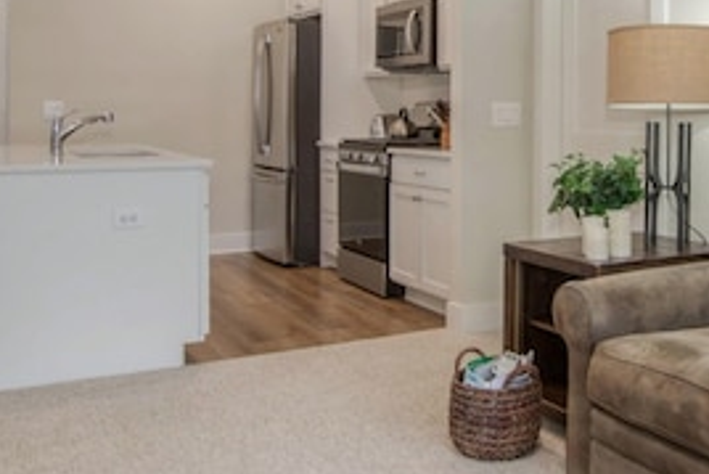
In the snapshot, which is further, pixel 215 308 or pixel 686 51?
pixel 215 308

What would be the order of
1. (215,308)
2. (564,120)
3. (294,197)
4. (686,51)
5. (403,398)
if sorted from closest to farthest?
(686,51), (403,398), (564,120), (215,308), (294,197)

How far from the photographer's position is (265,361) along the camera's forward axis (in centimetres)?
413

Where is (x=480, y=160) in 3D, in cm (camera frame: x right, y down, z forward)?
(63, -38, 441)

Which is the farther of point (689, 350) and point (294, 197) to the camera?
point (294, 197)

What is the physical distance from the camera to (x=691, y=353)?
2.19 m

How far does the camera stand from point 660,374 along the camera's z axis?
217 cm

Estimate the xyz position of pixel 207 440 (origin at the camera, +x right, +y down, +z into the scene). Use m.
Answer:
(-0.45, 0.65, 3.22)

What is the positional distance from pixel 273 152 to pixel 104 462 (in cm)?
360

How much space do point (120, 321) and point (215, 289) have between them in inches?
67.2

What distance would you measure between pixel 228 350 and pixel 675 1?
2500mm

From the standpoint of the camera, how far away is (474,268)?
4.49 meters

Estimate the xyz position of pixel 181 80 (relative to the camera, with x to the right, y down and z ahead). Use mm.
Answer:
(-1249, -1177, 6915)

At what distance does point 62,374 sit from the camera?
394 centimetres

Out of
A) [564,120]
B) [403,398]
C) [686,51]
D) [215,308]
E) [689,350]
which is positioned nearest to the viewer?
[689,350]

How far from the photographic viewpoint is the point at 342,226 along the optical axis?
5.90 meters

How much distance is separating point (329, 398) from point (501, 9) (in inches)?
80.5

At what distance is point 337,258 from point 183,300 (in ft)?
6.84

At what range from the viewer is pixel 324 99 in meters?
6.19

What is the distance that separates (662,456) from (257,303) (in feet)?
11.0

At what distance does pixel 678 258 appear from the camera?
2.95 metres

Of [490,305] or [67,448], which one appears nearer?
[67,448]

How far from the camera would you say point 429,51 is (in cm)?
510
